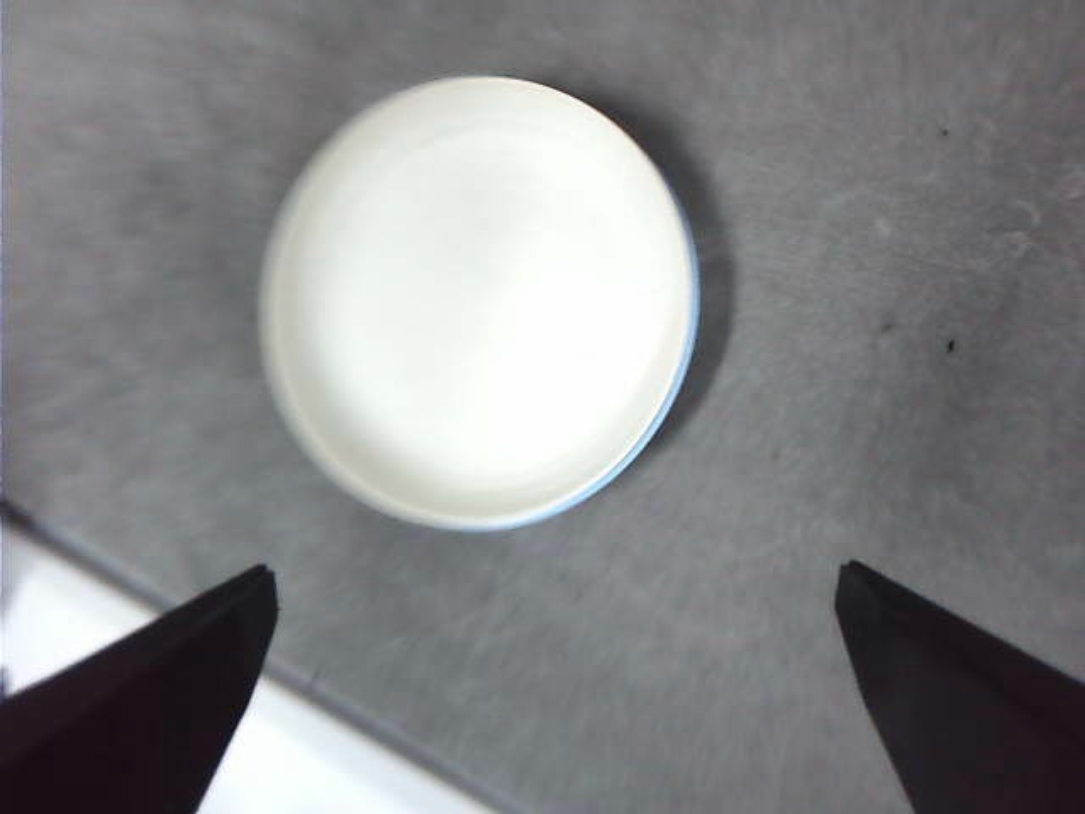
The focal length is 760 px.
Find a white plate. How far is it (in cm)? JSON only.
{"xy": [480, 292], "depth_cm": 36.6}
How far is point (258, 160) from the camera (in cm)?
43.7
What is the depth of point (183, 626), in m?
0.100
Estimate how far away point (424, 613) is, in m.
0.369
